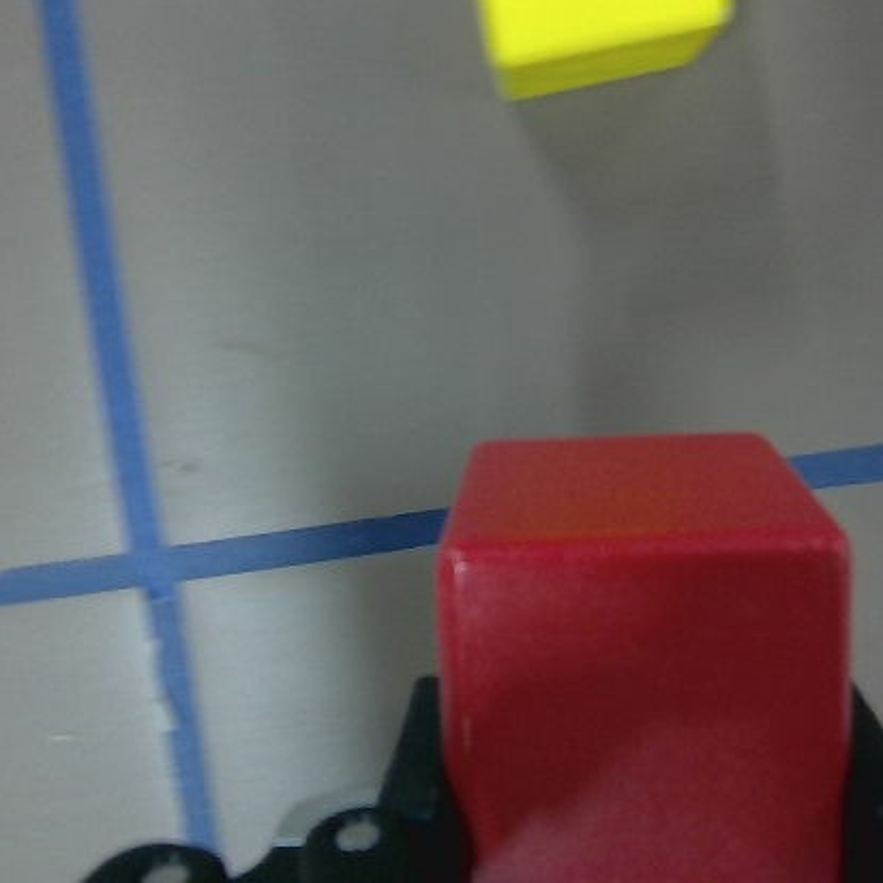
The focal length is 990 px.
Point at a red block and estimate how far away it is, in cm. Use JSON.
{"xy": [644, 594], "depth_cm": 11.6}
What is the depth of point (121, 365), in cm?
25.7
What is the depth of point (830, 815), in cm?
12.1
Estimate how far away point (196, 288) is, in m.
0.254
